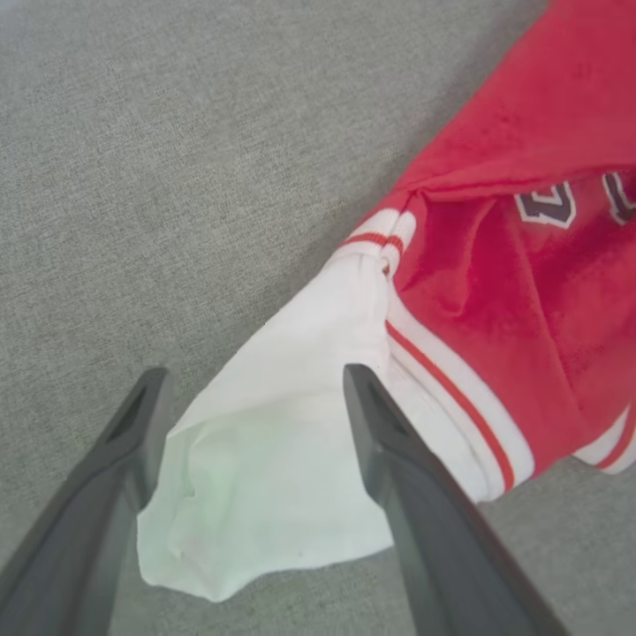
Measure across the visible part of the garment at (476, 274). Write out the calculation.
Actual span ≈ 14.1 cm
Edges: (409, 169), (598, 466)
Apparent span = √((598 - 409)² + (466 - 169)²) = 352 px
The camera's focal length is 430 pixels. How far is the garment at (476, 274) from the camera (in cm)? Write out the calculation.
Distance = focal length × actual span / apparent span = 430 × 14.1 / 352 = 17.2 cm
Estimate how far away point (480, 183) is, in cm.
16.2
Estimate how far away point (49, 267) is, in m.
0.185
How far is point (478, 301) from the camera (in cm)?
16.0
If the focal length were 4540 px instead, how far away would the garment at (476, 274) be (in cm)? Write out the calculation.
Distance = focal length × actual span / apparent span = 4540 × 14.1 / 352 = 181.9 cm
